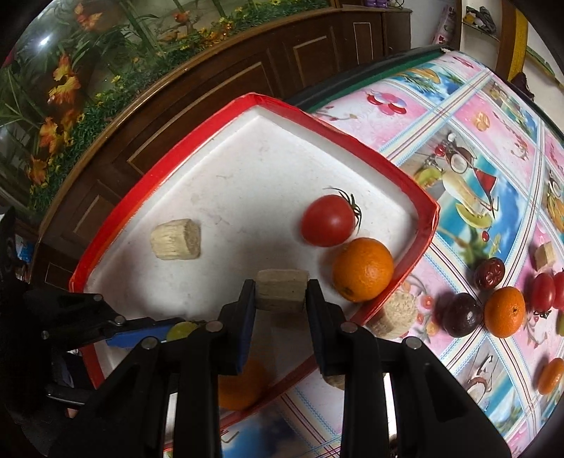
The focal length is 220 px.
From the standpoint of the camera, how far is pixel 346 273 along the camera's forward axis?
102mm

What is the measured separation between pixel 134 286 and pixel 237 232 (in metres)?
0.110

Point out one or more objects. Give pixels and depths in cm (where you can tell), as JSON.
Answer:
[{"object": "dark plum", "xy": [462, 314]}, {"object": "red-rimmed white tray", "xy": [336, 134], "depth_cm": 14.1}, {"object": "red date", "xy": [490, 273]}, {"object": "sugarcane chunk", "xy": [281, 290], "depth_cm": 10.8}, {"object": "desk", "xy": [501, 116]}]

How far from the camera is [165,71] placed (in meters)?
0.523

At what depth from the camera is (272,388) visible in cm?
9.8

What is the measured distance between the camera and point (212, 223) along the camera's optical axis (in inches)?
6.38

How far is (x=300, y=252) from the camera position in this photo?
0.453ft

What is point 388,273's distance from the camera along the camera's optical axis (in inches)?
3.81

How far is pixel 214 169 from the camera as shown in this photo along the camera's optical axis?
18.5cm

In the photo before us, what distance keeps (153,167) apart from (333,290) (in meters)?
0.180

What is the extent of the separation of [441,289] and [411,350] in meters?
0.078

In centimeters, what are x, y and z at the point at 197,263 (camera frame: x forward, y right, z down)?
(15.1, -6.1, 2.3)

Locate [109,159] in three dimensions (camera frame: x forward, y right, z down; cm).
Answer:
(56.4, -60.8, -26.2)

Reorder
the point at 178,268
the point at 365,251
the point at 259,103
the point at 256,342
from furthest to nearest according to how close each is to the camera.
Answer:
1. the point at 259,103
2. the point at 178,268
3. the point at 256,342
4. the point at 365,251

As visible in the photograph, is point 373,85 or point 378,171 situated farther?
point 373,85

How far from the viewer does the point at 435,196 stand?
0.443 ft

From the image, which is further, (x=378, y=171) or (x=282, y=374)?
(x=378, y=171)

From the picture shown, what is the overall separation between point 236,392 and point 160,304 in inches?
3.73
